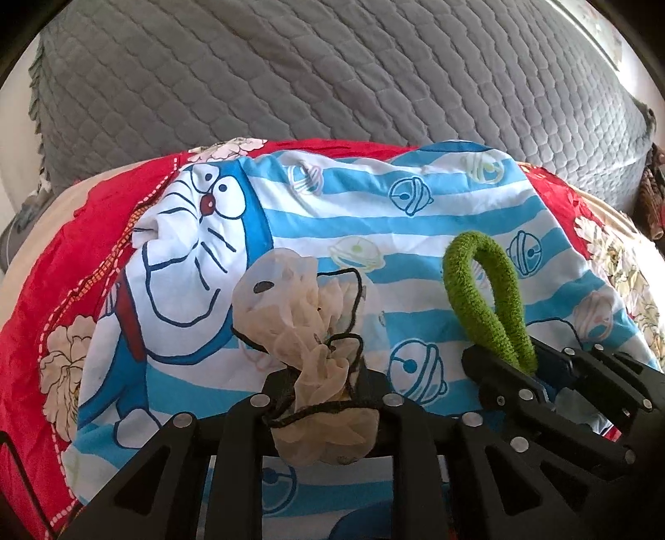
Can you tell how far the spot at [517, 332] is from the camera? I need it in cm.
~10.6 cm.
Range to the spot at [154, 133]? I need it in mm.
~306 mm.
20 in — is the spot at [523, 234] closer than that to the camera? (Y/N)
Y.
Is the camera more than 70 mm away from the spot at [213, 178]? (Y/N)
Y.
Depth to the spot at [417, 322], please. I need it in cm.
~14.0 cm.
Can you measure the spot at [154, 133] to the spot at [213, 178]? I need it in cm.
~30.7 cm.
